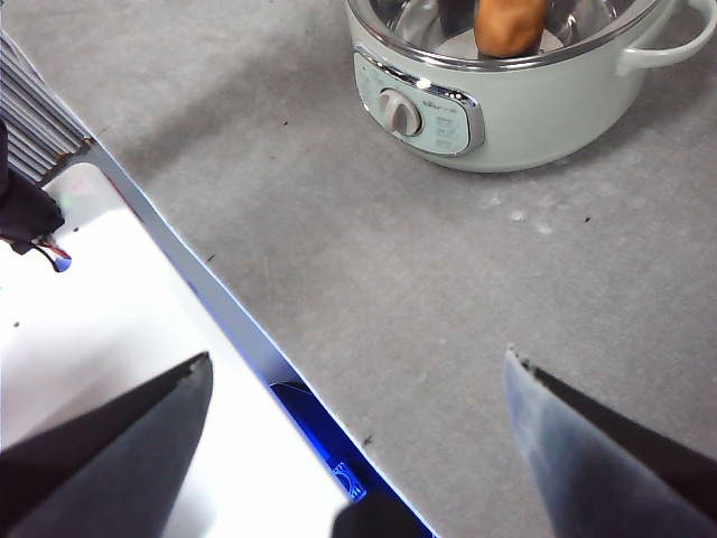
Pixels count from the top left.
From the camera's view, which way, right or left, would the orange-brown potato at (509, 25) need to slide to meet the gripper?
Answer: left
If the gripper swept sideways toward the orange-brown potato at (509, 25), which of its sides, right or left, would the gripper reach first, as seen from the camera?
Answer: left
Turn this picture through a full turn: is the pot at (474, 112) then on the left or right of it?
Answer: right
